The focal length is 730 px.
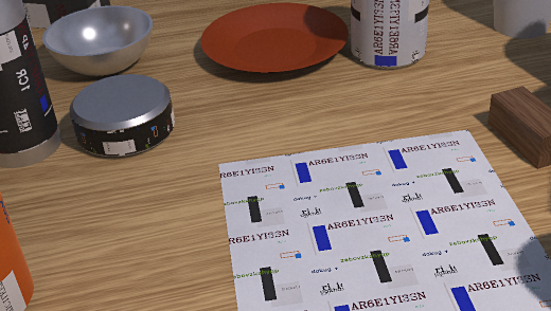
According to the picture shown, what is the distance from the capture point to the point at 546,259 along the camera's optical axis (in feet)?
1.603

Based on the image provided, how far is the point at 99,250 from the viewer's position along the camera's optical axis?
1.724 ft

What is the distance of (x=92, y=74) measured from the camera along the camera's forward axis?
2.323 ft

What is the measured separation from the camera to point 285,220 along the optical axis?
0.537 meters

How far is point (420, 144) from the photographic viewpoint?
0.601 metres

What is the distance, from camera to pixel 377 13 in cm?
66.3

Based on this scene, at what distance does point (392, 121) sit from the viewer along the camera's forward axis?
0.630 metres

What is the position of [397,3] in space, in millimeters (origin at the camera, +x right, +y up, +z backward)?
(110, 136, -654)

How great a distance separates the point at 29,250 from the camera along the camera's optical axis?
53.0cm

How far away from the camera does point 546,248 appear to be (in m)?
0.497
